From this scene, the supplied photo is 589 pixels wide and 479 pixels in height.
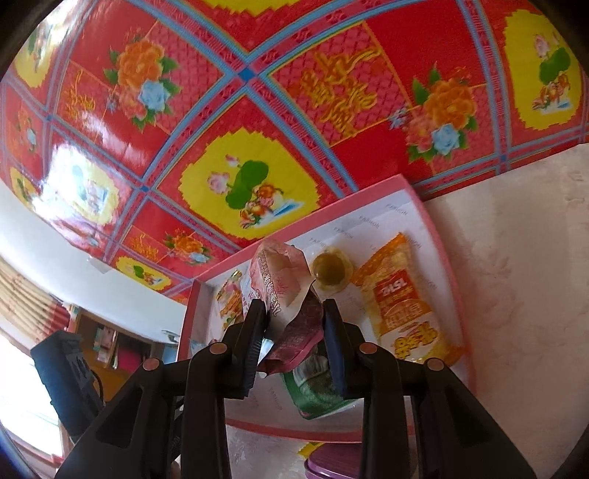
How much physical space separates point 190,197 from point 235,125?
87mm

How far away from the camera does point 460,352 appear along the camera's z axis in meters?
0.086

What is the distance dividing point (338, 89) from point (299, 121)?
0.034m

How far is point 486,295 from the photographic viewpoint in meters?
0.104

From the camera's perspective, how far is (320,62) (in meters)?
0.095

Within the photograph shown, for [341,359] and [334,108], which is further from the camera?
[334,108]

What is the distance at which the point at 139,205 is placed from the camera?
19.6 cm

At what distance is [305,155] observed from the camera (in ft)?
0.498

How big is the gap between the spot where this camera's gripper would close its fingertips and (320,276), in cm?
5.8

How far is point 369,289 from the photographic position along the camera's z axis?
14.1 centimetres

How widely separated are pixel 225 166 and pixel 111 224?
0.651 ft

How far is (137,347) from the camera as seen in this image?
4.479ft

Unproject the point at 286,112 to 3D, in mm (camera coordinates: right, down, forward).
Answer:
(-6, -84, 125)

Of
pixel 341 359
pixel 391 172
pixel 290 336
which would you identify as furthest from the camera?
pixel 391 172

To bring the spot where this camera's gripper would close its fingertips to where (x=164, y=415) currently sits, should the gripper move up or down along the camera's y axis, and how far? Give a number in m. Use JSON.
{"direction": "down", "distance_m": 0.018}

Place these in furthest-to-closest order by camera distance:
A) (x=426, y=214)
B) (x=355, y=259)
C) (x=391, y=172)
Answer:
(x=355, y=259), (x=391, y=172), (x=426, y=214)

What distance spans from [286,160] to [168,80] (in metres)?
0.105

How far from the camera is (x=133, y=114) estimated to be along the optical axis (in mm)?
114

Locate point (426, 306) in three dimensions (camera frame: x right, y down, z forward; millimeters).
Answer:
(74, 34, 108)

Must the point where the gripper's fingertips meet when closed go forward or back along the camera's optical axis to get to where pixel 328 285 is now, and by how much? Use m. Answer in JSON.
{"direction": "forward", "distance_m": 0.054}

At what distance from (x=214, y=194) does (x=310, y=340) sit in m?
0.146

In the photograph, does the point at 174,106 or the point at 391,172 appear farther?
the point at 391,172

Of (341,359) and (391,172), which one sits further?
(391,172)

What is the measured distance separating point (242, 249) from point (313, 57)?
20.8 cm

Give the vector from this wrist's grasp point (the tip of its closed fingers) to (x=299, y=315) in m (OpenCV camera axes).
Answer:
(0.001, -0.004, -0.026)

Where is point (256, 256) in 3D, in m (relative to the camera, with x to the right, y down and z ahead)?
(-0.023, 0.005, 0.130)

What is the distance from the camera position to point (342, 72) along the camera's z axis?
99 millimetres
